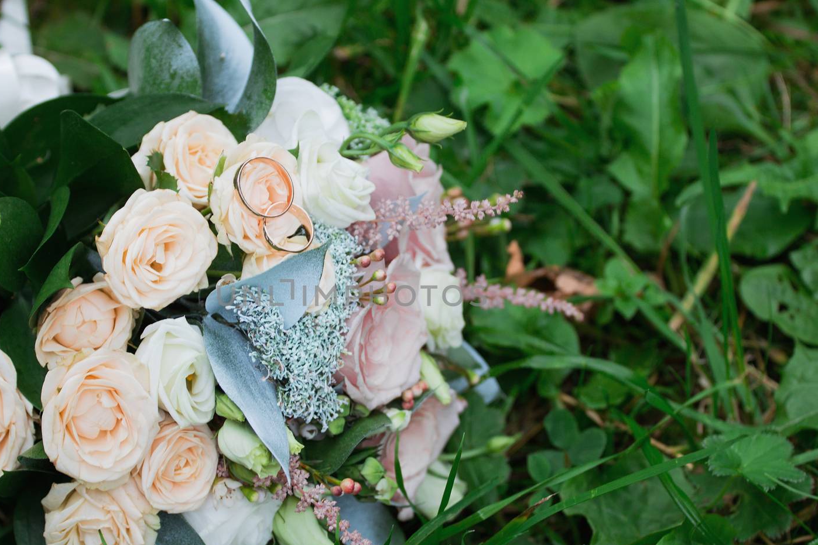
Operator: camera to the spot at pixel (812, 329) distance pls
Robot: That's 0.477 m.
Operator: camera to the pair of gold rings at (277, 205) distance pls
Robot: That's 0.347 m.
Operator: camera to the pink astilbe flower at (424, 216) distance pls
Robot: That's 0.368 m.
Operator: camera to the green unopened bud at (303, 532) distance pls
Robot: That's 0.367 m.
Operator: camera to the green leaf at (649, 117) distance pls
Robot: That's 0.511 m.
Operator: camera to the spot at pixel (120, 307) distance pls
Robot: That's 0.353 m.
